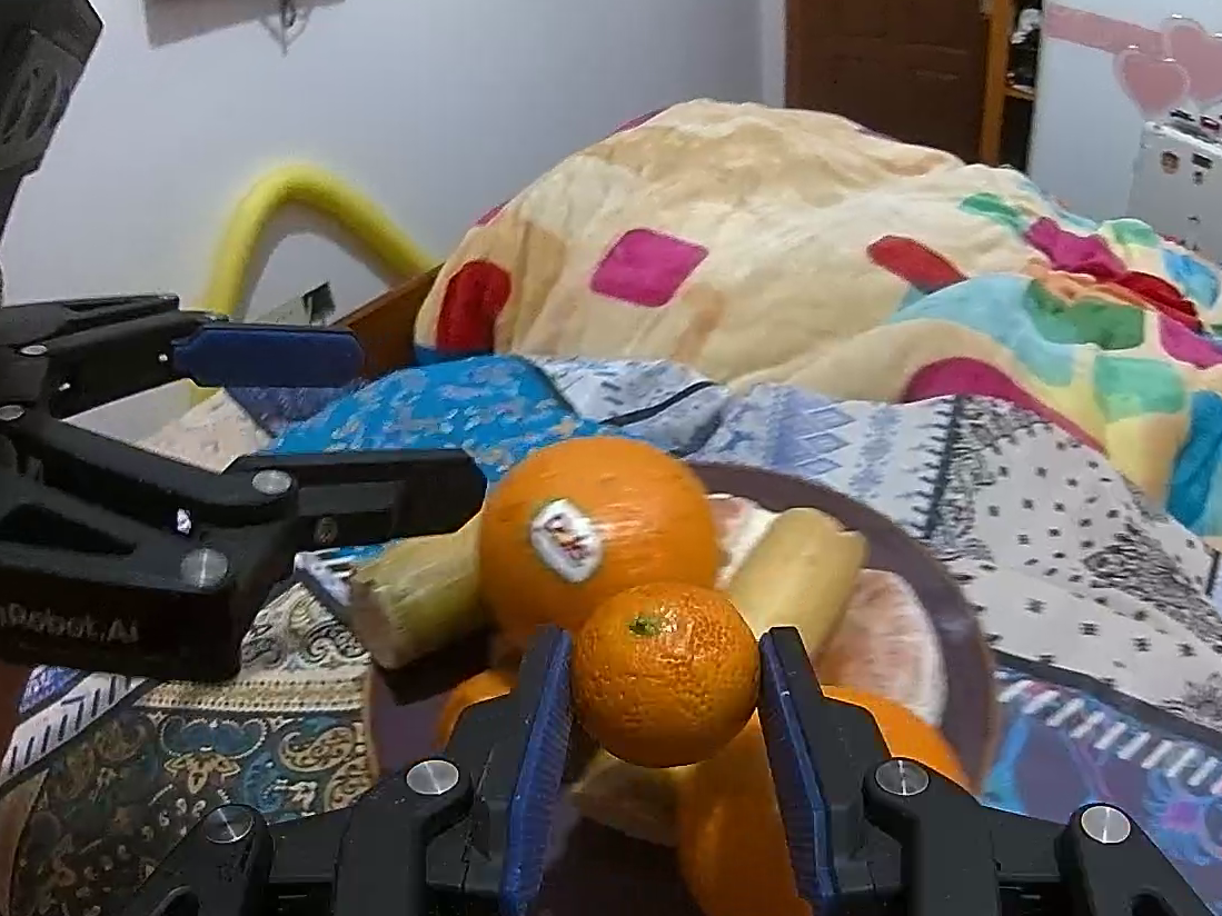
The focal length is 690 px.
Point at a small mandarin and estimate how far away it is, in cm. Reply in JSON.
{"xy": [665, 671], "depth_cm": 10.6}
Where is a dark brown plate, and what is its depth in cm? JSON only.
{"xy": [949, 624], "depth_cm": 20.5}
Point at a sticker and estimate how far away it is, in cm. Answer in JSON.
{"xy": [562, 540], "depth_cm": 15.7}
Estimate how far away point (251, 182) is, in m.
1.006
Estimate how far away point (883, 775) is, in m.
0.077
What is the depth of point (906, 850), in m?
0.066
